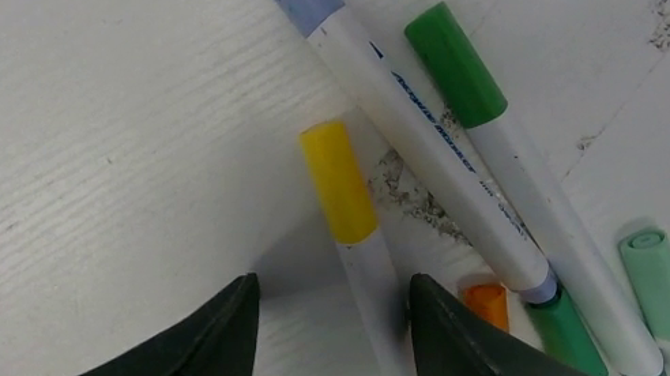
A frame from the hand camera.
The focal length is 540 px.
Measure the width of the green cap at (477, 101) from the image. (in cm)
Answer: 1.2 cm
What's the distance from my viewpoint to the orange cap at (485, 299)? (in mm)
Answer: 147 mm
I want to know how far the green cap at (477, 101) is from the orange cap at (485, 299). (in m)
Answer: 0.054 m
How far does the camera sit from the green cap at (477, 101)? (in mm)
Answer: 131 mm
